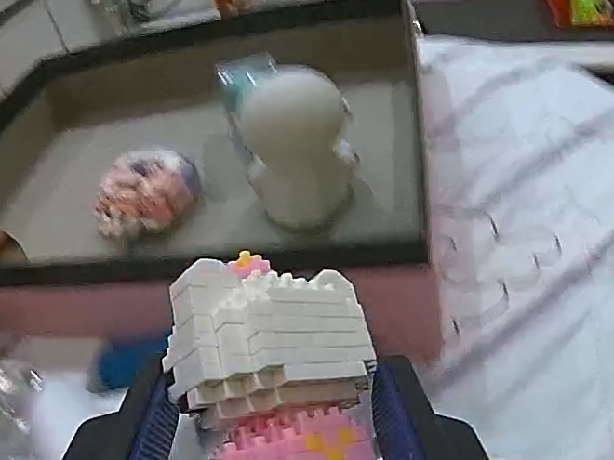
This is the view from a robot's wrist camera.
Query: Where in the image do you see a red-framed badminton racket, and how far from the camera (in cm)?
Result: not in the image
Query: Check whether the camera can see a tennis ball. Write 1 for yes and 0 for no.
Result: 0
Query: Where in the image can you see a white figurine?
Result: 298,150
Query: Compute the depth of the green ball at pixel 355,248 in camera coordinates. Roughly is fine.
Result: no green ball in this image
